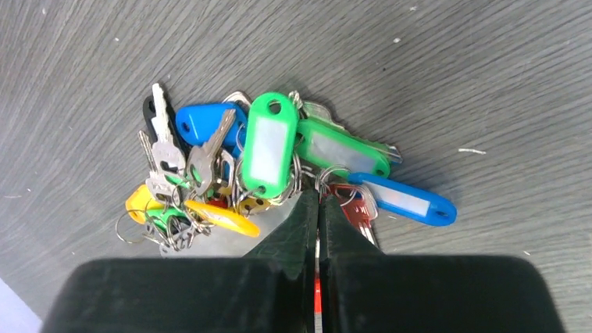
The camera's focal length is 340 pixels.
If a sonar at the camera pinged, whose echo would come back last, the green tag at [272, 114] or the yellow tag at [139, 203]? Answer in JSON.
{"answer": "the yellow tag"}
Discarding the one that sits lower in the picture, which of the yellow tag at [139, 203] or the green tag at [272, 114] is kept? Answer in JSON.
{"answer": "the green tag"}
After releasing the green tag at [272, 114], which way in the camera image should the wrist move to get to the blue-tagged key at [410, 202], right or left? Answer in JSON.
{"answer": "right"}
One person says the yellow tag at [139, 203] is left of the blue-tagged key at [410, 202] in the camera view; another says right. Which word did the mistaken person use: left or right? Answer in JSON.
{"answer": "right"}
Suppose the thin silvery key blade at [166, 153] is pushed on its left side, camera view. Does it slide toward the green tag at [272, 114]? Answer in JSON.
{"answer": "yes"}
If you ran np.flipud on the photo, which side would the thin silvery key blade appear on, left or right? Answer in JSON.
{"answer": "left"}
